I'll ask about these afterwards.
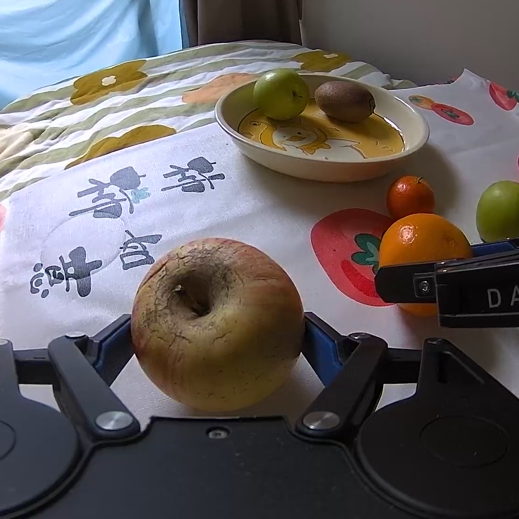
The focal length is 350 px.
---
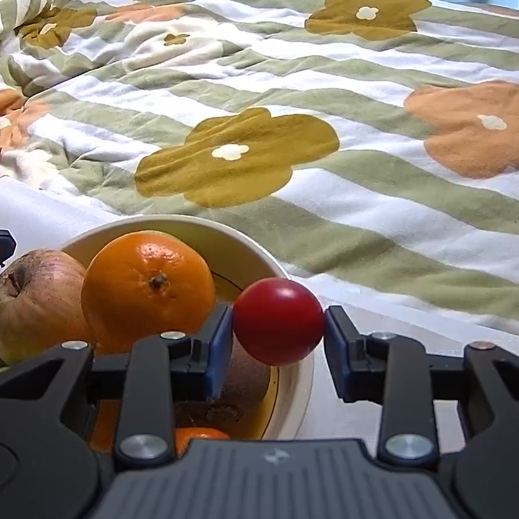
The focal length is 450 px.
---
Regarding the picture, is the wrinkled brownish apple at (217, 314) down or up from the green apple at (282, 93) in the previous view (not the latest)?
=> down
